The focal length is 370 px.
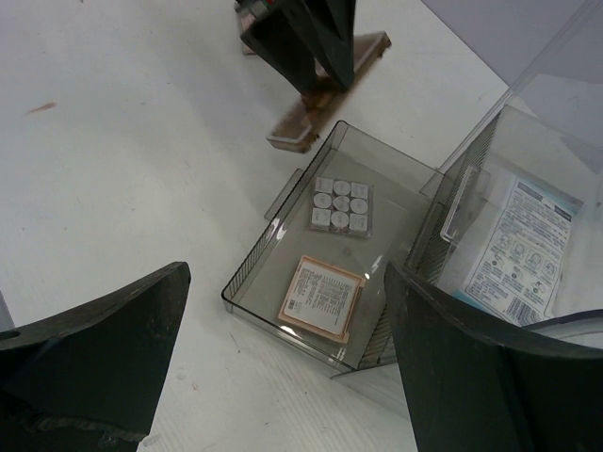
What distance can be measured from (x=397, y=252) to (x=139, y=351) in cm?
34.4

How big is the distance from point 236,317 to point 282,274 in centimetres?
6.3

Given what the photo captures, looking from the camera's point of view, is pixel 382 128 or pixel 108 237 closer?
pixel 108 237

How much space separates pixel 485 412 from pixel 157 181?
39.7 cm

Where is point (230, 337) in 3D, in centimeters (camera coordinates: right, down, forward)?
(-6.8, 10.0, 34.9)

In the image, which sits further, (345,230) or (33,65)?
(33,65)

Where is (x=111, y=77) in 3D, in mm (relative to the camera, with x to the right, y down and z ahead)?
(-236, -191, 453)

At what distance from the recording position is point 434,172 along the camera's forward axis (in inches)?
18.14

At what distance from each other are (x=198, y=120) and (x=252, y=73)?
106 millimetres

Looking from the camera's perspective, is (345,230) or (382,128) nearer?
(345,230)

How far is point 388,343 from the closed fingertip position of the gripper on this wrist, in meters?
0.14

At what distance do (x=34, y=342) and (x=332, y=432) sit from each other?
12.38 inches

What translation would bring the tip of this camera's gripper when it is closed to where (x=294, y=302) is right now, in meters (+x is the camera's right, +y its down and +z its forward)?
(-0.001, 0.052, 0.206)

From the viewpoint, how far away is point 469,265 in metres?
0.25

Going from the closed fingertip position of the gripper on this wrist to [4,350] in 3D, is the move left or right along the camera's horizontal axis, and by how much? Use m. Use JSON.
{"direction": "left", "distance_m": 0.042}

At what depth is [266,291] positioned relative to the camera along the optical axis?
37.2 cm

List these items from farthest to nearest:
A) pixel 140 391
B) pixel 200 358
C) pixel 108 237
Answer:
pixel 108 237 > pixel 200 358 > pixel 140 391

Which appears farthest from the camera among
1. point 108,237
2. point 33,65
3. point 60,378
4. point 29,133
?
point 33,65

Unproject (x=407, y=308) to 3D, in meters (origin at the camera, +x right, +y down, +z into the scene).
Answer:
(0.035, 0.025, 0.121)

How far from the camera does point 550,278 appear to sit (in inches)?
10.09

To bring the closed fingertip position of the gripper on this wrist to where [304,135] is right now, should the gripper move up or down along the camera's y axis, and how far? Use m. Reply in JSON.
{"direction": "up", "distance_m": 0.092}

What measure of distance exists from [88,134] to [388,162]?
0.35 metres

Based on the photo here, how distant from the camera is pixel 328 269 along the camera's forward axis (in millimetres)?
373

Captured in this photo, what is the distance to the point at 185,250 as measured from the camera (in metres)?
0.38

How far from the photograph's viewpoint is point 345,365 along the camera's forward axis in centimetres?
35.0

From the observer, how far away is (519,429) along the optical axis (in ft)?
0.21

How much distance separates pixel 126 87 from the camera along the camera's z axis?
0.45 m
